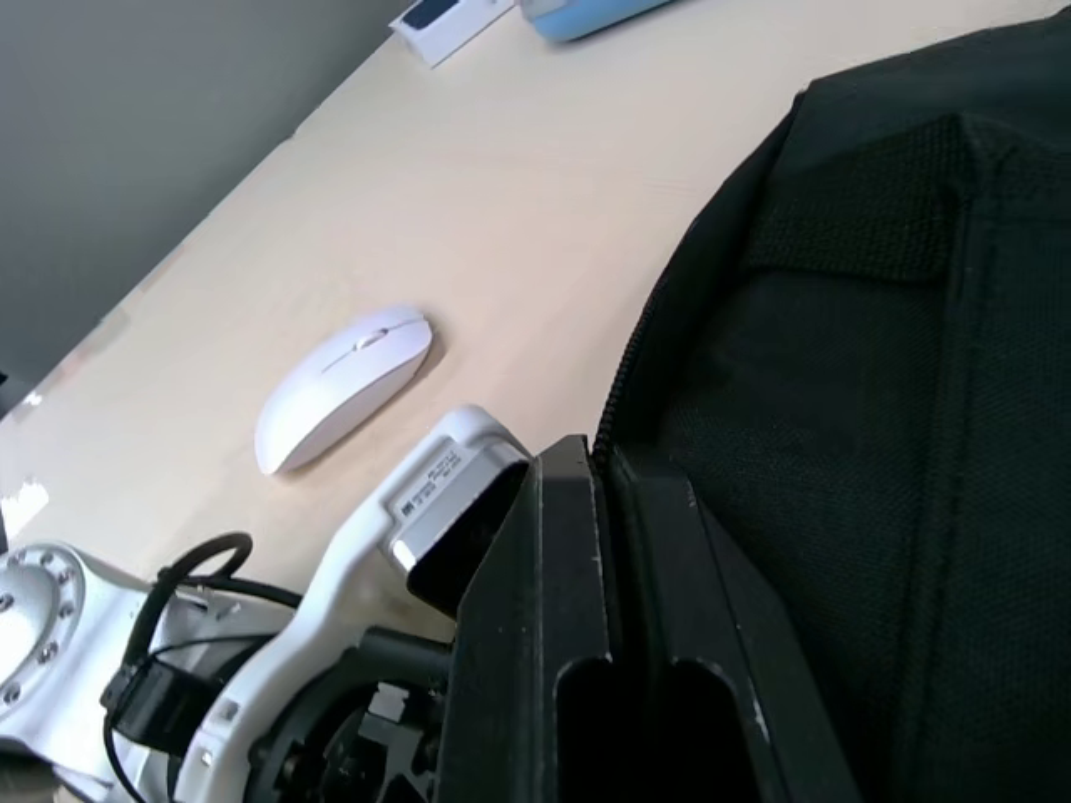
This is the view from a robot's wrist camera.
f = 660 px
Report the longest visible dimension of the mouse @ 355,372. The longest visible dimension of the mouse @ 355,372 is 104 millimeters.
Please report the distance between the lens and the mouse @ 355,372. The estimated depth of the mouse @ 355,372 from the camera is 310 millimeters.
